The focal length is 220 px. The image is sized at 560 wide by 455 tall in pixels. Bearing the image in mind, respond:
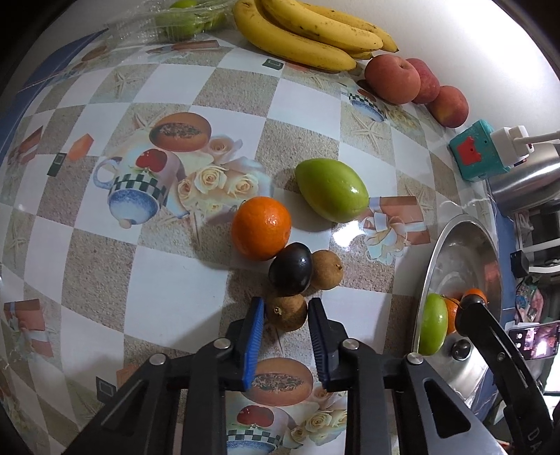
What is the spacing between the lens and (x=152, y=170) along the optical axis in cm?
12.9

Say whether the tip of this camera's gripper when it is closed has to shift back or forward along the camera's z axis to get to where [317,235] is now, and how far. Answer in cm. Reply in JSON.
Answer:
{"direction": "forward", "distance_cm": 2.3}

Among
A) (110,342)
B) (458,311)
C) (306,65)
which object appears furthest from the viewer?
(306,65)

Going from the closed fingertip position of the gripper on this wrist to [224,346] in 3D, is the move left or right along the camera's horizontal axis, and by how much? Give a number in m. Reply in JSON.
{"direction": "left", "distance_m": 0.023}

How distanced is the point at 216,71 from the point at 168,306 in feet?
0.701

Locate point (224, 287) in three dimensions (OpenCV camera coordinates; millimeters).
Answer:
(-38, 26, 132)

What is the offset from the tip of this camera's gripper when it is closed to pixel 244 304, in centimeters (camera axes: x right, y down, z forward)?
(-2.5, 0.3, 0.3)

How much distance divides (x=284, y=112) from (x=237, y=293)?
6.01 inches

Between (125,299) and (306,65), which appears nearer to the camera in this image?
(125,299)

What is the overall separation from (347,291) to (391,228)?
0.072 metres

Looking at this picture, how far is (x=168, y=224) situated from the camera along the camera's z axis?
128mm

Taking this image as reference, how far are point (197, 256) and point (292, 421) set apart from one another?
14.1cm

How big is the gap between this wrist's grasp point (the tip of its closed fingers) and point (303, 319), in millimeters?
17

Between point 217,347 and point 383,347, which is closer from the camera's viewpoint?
point 217,347

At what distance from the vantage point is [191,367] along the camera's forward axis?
0.062m

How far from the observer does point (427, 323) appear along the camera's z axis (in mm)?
139

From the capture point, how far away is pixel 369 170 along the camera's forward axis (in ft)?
0.574

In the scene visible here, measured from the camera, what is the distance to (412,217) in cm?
18.3

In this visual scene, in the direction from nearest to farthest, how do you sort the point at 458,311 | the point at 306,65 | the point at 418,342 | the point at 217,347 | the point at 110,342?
the point at 217,347
the point at 110,342
the point at 418,342
the point at 458,311
the point at 306,65

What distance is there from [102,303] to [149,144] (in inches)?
4.87

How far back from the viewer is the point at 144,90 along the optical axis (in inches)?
5.18

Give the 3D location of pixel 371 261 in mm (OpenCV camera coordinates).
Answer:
(71, 12, 163)

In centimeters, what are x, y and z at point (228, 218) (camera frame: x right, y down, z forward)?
(-3.7, -1.9, 13.9)

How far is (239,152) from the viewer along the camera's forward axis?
14.8 centimetres

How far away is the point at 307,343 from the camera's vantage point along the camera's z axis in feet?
0.458

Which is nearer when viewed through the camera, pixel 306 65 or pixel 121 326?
pixel 121 326

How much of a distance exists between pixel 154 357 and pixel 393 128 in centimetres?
28.6
